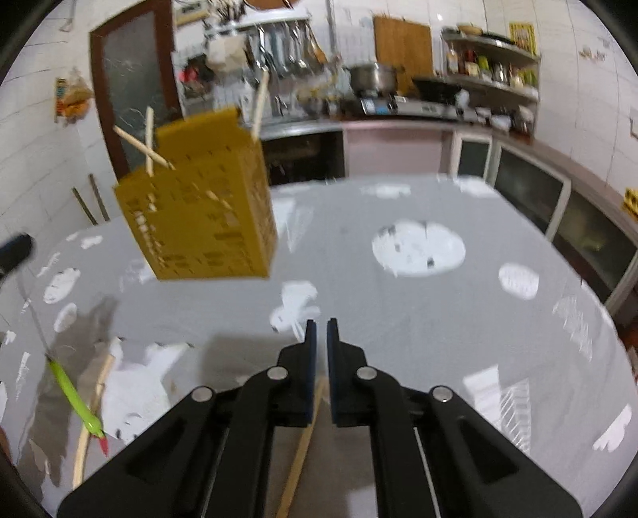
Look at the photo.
[request] So how far away from us is the wooden chopstick at 303,446 in this picture (inches)? Tell me briefly.
[reply] The depth of the wooden chopstick at 303,446 is 4.9 inches.
[request] Identify the one closer to the camera: point 309,288 or point 347,115. Tell me briefly.
[reply] Out of point 309,288 and point 347,115, closest to the camera is point 309,288.
[request] Camera distance of point 290,78 (inches)? Tell me briefly.
[reply] The camera sees point 290,78 at a depth of 43.1 inches.
